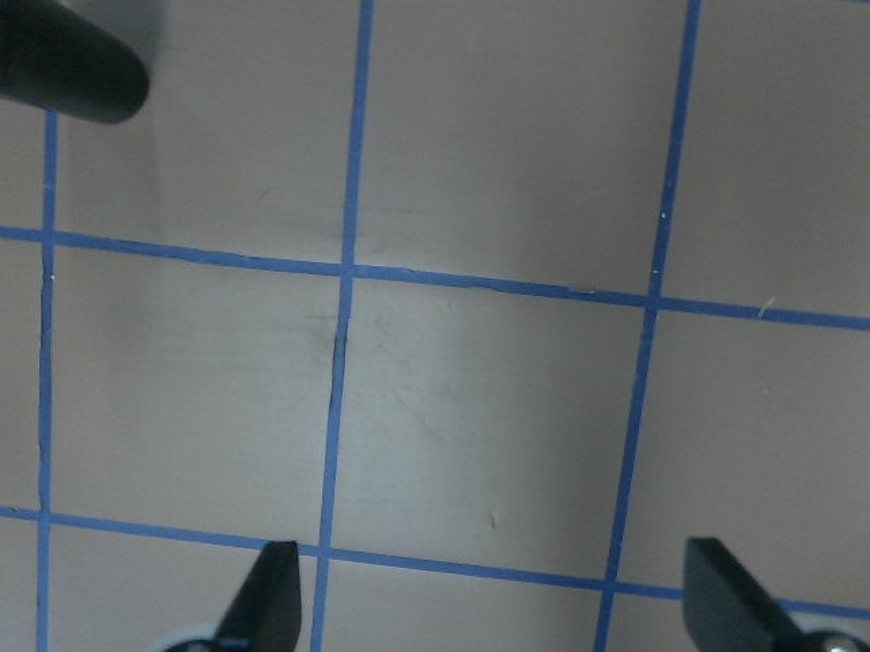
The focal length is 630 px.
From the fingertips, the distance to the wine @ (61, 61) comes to 40 cm.
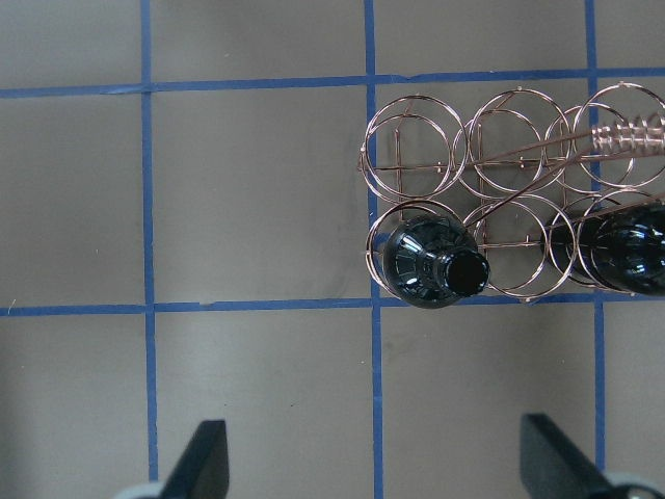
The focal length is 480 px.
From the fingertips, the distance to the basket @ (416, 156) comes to 39 cm.
